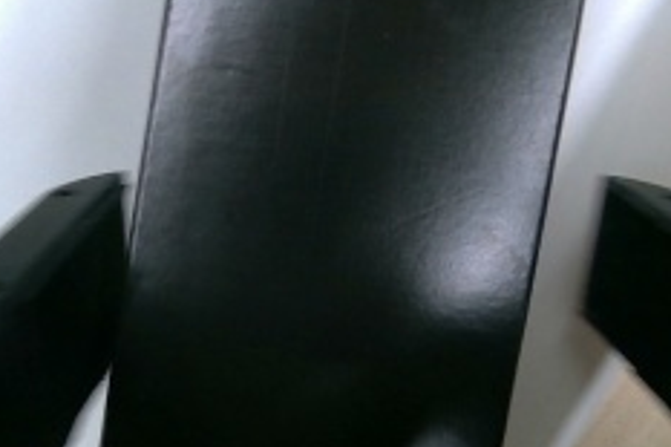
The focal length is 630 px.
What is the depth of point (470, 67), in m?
0.078
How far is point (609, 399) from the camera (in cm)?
12.9
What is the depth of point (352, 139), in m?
0.078
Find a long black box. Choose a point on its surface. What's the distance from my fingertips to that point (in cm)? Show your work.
Where the fingertips would meet: pixel (372, 224), depth ≈ 11.2 cm
Long black box: pixel (355, 200), depth ≈ 7.8 cm
Forward = object depth - fingertip depth = 7.8 - 11.2 = -3.4 cm
Right of the fingertips ≈ -0.5 cm
Down from the fingertips ≈ -0.4 cm
Distance = √(forward² + right² + down²) = √((-3.4)² + (-0.5)² + (-0.4)²) = 3.5 cm
